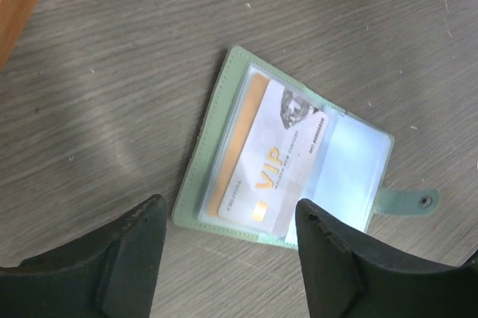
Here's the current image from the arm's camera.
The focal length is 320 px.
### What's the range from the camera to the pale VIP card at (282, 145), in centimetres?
19.6 cm.

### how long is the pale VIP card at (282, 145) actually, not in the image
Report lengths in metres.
0.086 m.

